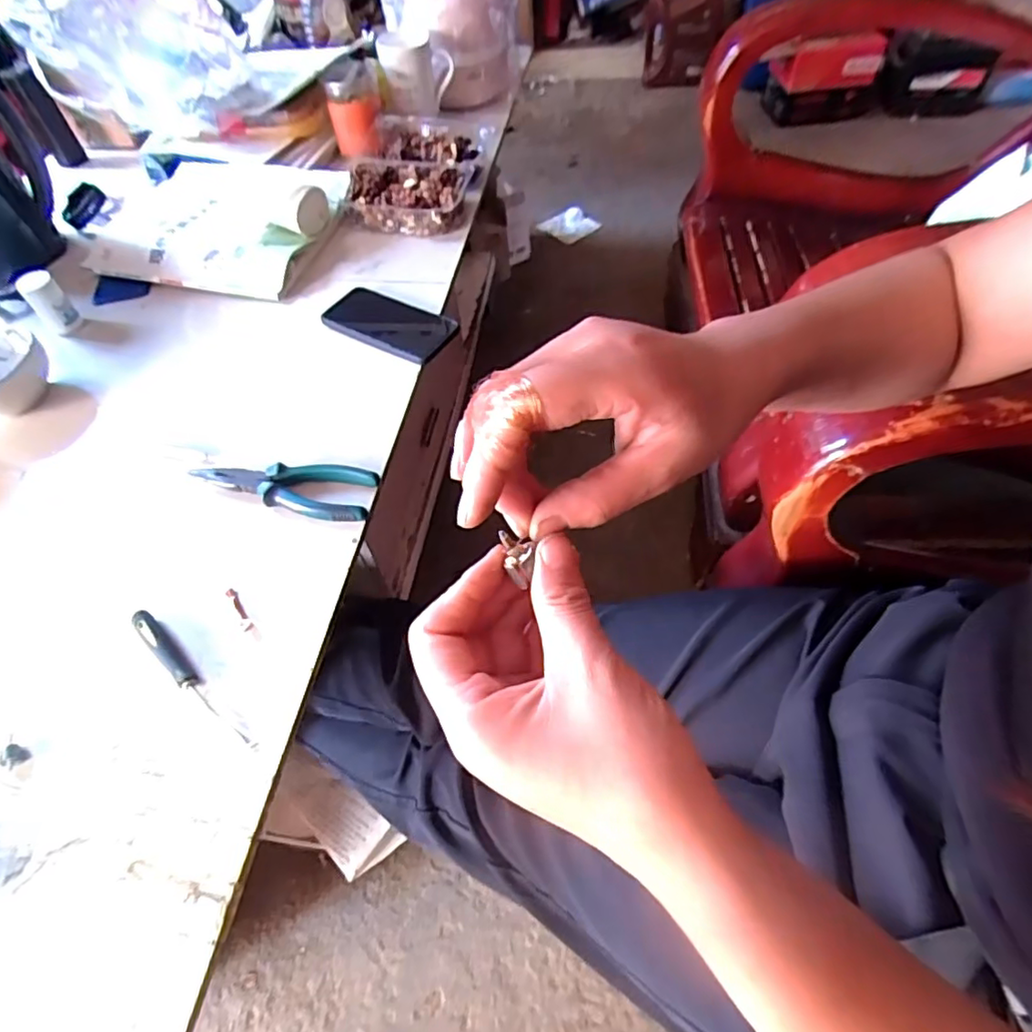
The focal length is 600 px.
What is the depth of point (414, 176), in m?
0.82
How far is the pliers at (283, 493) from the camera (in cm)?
55.5
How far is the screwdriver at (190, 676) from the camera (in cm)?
45.6
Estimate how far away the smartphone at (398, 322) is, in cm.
70.0
